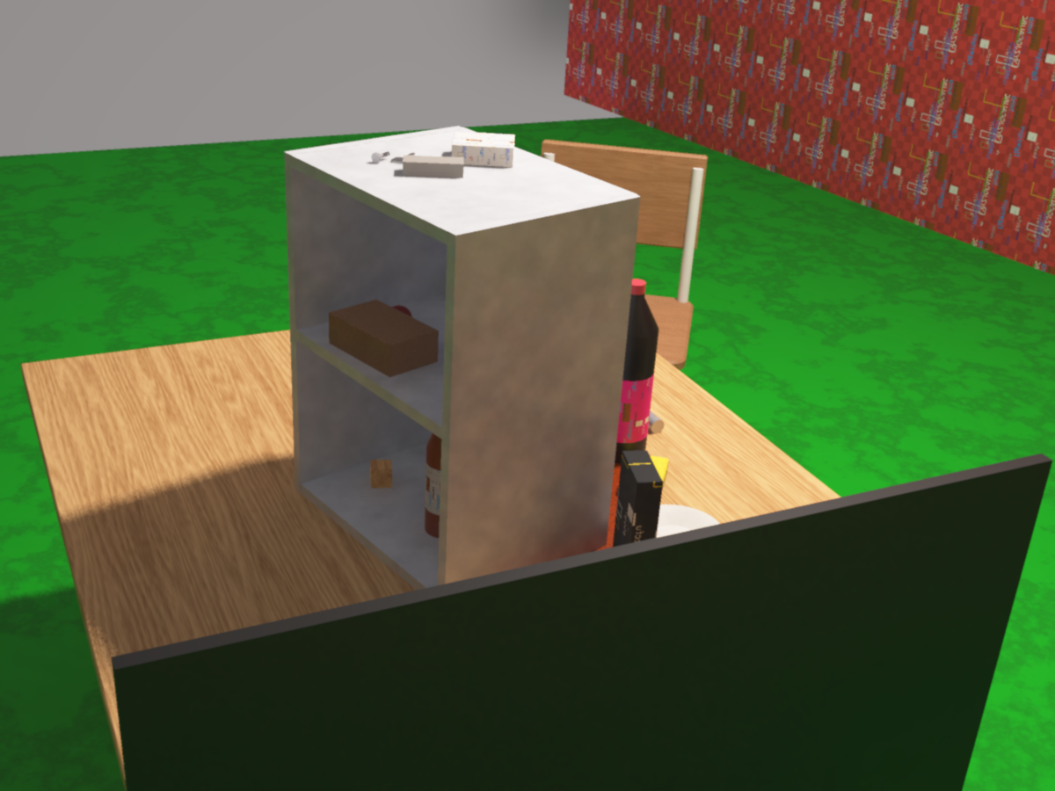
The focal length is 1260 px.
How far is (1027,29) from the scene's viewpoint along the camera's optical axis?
4.910 meters

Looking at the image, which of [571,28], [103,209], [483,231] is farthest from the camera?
[571,28]

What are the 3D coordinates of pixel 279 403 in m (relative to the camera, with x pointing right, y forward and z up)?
(-0.445, 2.260, -0.015)

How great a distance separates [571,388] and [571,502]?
0.616 feet

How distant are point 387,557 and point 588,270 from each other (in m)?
0.515

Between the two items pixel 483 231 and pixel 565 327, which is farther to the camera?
pixel 565 327

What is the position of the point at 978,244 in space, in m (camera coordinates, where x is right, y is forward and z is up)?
(1.895, 5.305, 0.634)

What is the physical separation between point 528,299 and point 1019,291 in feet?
12.391

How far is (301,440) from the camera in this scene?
1.949 meters

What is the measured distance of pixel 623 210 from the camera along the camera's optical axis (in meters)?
1.652

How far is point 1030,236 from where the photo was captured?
16.712 ft

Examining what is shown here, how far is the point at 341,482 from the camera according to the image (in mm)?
1990

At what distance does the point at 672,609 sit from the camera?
58.13 inches

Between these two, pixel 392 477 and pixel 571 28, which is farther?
pixel 571 28

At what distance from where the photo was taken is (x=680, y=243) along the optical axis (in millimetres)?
3266

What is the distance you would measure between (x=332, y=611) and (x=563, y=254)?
570 millimetres

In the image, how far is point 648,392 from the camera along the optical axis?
208.9 centimetres

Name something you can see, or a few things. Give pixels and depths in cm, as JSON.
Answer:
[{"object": "block", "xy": [381, 474], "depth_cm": 197.2}]
